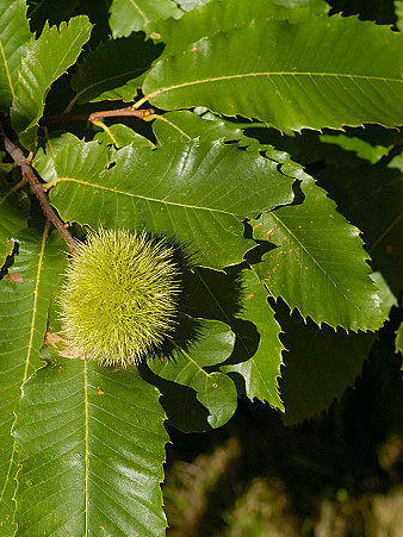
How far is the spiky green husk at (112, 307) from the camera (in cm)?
87.9
